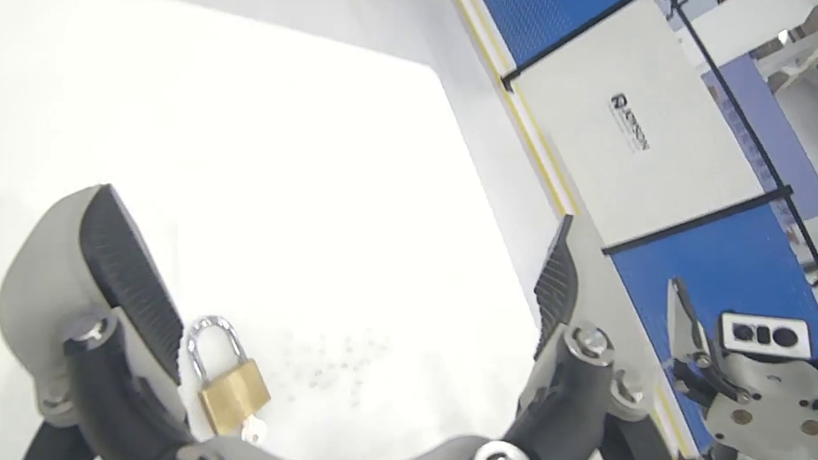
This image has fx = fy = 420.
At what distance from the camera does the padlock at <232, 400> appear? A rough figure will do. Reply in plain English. Along the camera's viewing axis, the padlock at <232, 400> is 286 millimetres out.
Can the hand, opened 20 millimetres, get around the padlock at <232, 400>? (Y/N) N
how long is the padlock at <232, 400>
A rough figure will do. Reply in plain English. The object referred to as the padlock at <232, 400> is roughly 79 millimetres long.
